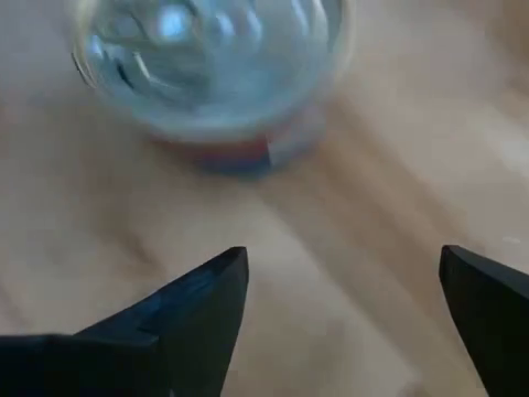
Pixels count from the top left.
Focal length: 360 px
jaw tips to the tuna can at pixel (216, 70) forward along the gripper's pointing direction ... 1.9 centimeters
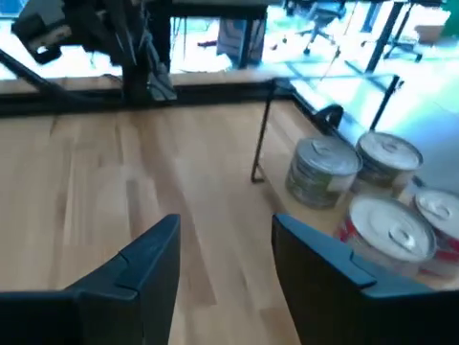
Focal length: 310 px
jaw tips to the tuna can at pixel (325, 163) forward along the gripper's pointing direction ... 27.5 centimeters
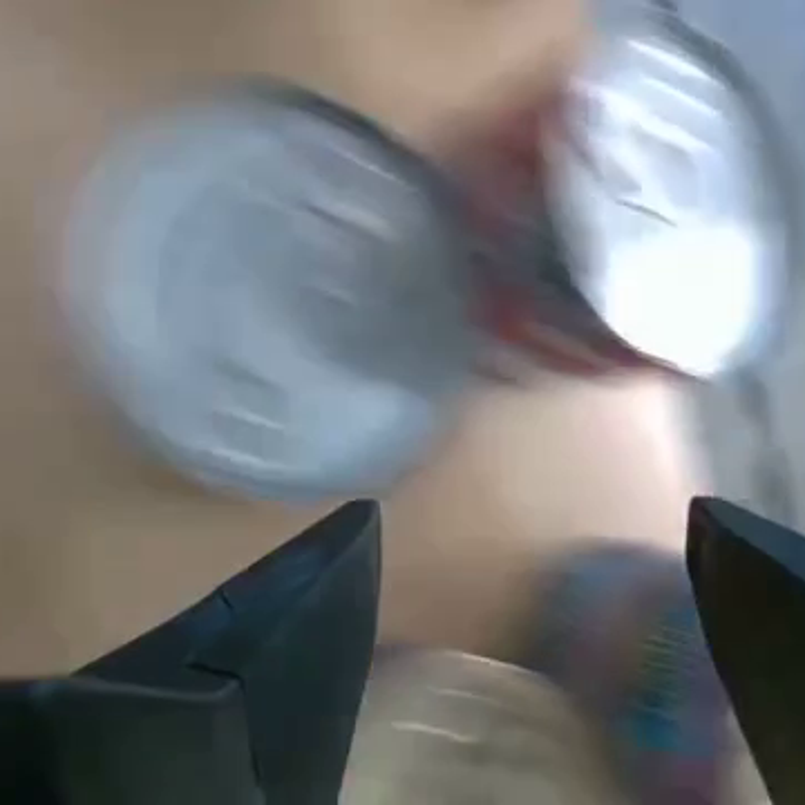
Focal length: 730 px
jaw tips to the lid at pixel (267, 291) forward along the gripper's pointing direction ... 4.7 centimeters
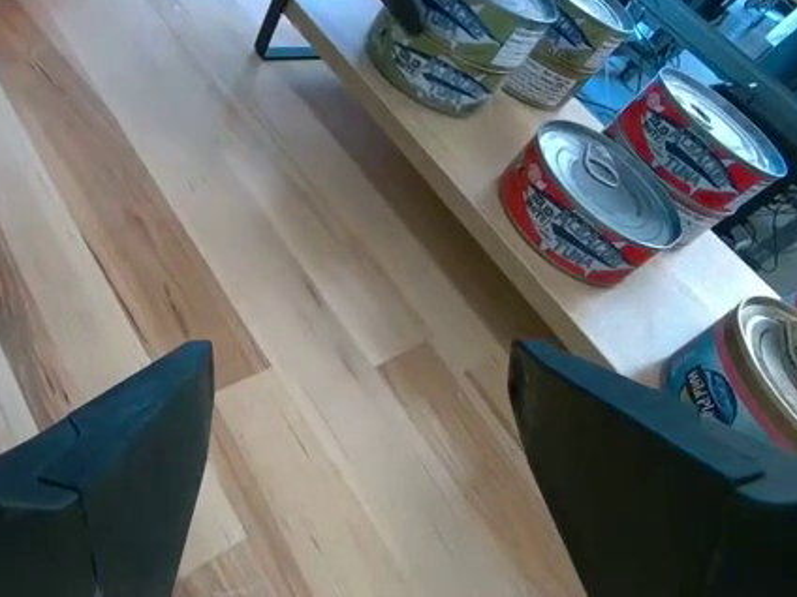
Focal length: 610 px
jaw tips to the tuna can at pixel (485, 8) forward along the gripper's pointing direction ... 22.3 centimeters
